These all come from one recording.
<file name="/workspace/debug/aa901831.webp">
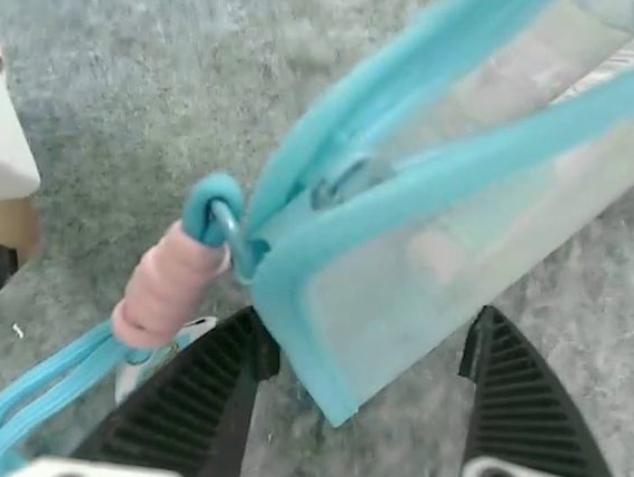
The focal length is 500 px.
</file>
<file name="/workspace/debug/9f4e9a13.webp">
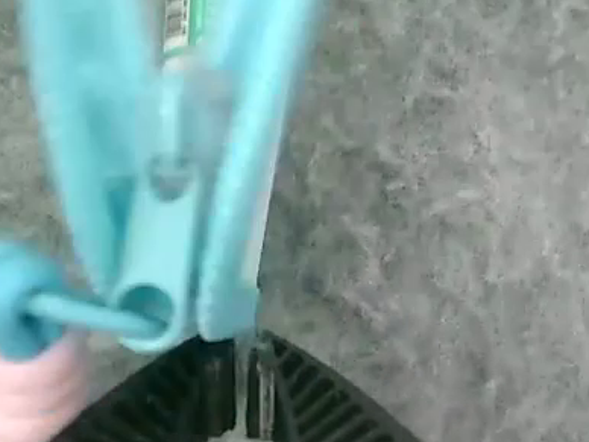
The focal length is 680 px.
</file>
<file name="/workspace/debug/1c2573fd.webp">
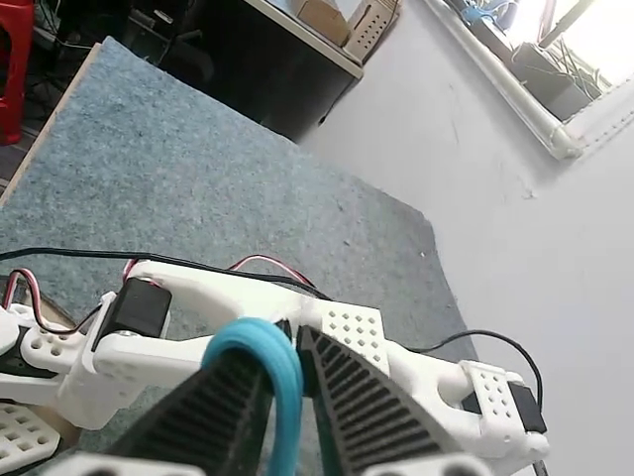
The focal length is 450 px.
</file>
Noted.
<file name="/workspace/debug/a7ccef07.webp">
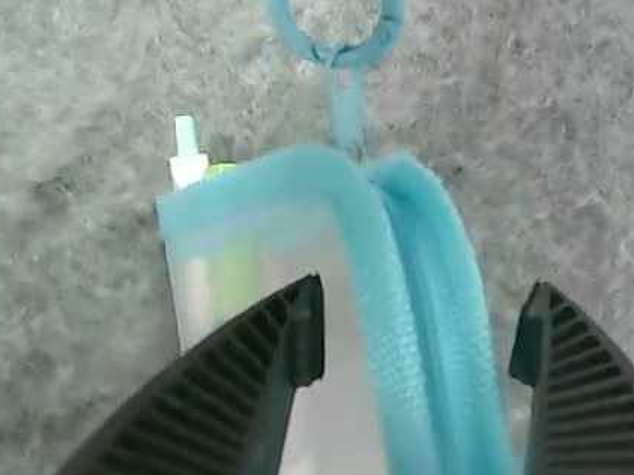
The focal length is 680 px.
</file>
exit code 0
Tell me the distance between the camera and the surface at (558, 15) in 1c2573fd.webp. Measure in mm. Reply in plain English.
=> Looks like 258 mm.
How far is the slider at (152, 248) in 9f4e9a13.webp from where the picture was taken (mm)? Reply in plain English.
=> Approximately 108 mm.
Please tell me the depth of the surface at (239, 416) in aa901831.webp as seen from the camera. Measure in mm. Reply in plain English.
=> It's 103 mm away.
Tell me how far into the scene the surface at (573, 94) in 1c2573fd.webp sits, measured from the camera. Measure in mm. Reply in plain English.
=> The camera is 232 mm from the surface at (573, 94) in 1c2573fd.webp.
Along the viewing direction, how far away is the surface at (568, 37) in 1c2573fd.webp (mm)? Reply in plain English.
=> 251 mm from the camera.
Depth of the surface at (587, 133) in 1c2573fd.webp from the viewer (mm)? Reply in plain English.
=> I'd estimate 224 mm.
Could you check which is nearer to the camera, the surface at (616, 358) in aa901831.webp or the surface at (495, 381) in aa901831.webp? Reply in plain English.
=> It's the surface at (495, 381) in aa901831.webp.
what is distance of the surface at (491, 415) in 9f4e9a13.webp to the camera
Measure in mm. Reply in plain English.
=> Close to 205 mm.
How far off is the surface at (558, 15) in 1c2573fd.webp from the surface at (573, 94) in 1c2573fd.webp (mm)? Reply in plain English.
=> My estimate is 60 mm.
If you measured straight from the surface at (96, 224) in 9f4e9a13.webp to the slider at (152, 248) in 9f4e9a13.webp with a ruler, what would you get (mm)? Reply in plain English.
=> Around 12 mm.
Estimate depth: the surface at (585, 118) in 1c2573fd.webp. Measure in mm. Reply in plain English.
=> The surface at (585, 118) in 1c2573fd.webp sits about 225 mm away.
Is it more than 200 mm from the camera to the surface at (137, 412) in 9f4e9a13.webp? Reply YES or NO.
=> NO
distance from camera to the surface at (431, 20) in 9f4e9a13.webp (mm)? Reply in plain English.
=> The depth is 220 mm.
